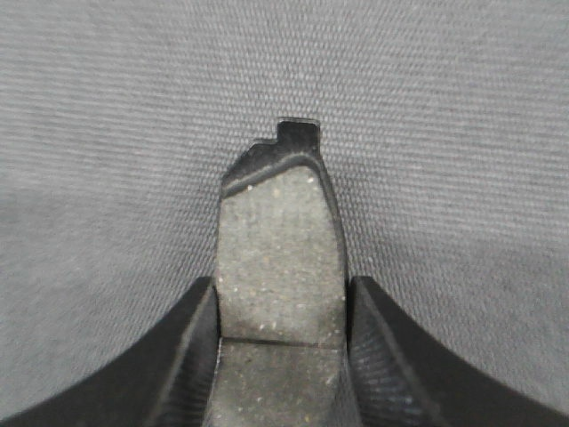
For my depth test, please say which of the spot at pixel (x=173, y=280) and the spot at pixel (x=92, y=387) is the farther object.
The spot at pixel (x=173, y=280) sits farther back.
Estimate how far from the lens the spot at pixel (x=170, y=183) is. I need it in mm.
Maybe 151 mm.
Depth difference? the spot at pixel (x=36, y=335) vs. the spot at pixel (x=308, y=392). I need it in mm.
The spot at pixel (x=36, y=335) is 53 mm farther back.
